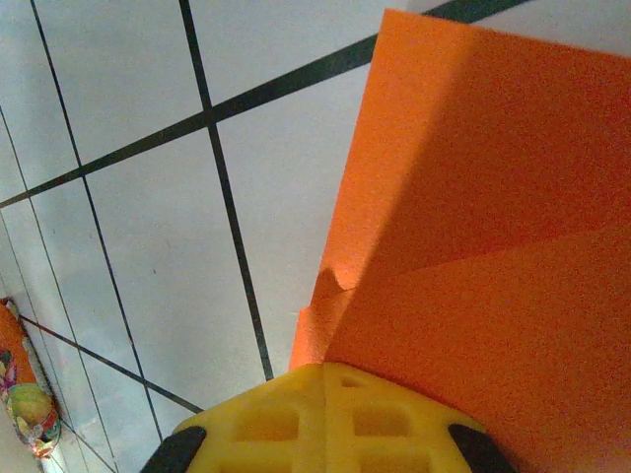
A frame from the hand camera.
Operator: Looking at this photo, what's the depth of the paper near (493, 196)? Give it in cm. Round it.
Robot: About 6 centimeters.
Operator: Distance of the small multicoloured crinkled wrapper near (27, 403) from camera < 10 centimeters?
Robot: no
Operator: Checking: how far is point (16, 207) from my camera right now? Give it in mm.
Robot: That's 263 millimeters.
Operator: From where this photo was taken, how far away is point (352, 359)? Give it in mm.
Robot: I'd estimate 81 millimeters.
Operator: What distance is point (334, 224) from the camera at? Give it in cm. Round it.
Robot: I'd estimate 8 centimeters.
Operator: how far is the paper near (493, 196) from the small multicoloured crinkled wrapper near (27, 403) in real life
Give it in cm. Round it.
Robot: About 42 centimeters.
